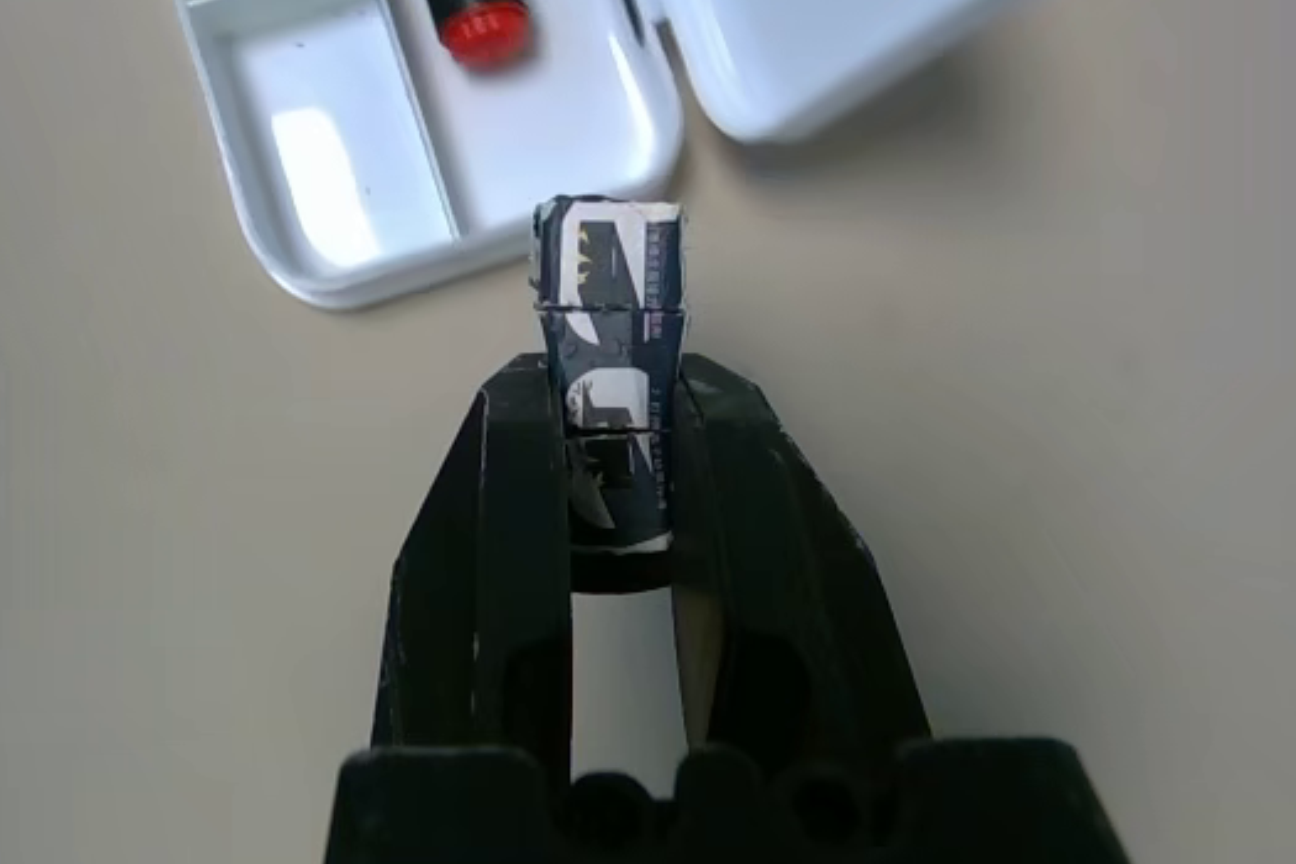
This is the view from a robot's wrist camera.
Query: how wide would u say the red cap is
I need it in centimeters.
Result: 1.7
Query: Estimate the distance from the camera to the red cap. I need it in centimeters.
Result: 18.6
